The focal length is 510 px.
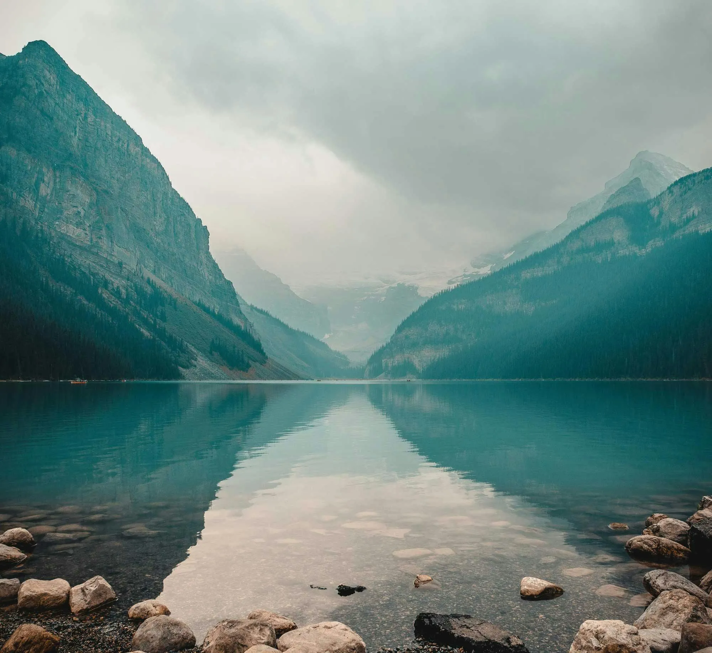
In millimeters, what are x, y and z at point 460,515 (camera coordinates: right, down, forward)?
(4594, 8267, 22328)

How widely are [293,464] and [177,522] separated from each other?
49.3ft

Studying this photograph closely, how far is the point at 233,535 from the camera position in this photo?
19203 millimetres

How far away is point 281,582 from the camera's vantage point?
14.6 metres

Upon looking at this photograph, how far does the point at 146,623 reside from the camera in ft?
36.2

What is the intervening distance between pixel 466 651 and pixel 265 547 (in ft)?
30.2

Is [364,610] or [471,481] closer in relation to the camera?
[364,610]

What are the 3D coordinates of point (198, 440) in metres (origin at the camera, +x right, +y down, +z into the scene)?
(-14.27, 10.35, 46.16)

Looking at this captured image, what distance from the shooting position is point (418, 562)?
54.1ft

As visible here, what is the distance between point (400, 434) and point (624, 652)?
44.1m

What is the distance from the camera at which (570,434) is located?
5228cm

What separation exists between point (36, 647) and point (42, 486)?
1984 cm

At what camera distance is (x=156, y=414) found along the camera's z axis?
71.8 m

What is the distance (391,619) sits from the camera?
40.2ft

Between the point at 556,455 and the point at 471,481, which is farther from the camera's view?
the point at 556,455

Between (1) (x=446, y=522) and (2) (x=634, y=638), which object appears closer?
(2) (x=634, y=638)

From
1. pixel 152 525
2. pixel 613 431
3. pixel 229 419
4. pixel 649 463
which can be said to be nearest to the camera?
pixel 152 525

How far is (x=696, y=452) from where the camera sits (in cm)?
4016

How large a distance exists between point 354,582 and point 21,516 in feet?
50.5

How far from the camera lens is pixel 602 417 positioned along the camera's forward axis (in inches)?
2808

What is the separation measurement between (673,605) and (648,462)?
28169 mm

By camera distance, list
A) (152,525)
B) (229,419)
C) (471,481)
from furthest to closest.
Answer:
(229,419)
(471,481)
(152,525)

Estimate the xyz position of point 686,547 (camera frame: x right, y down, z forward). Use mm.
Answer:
(11323, 7553, 17438)
